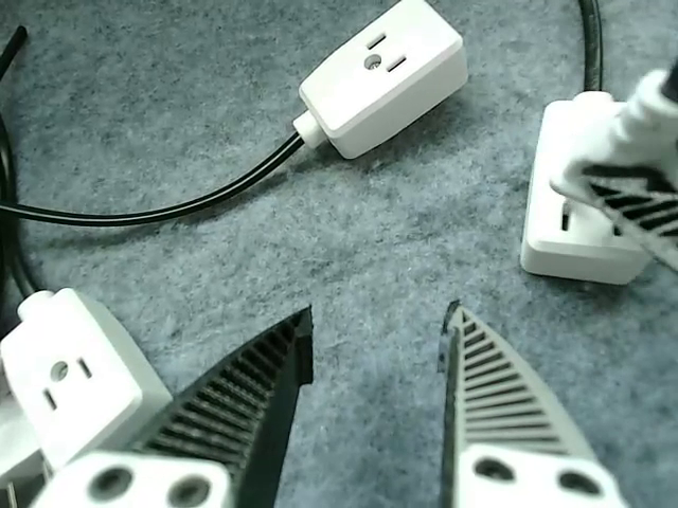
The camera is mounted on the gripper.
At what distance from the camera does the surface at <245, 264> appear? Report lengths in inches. approx. 6.1 in
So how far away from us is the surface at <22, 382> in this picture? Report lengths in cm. approx. 13.1 cm
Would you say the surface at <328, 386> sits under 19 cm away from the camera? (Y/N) Y
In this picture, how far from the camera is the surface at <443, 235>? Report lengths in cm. approx. 14.5 cm
